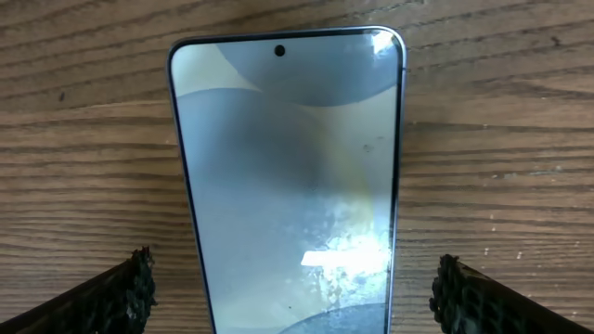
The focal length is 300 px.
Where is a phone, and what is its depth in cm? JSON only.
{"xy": [289, 176], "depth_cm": 10.4}
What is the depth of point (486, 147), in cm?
10.6
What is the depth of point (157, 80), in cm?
10.8
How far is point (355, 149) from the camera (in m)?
0.10
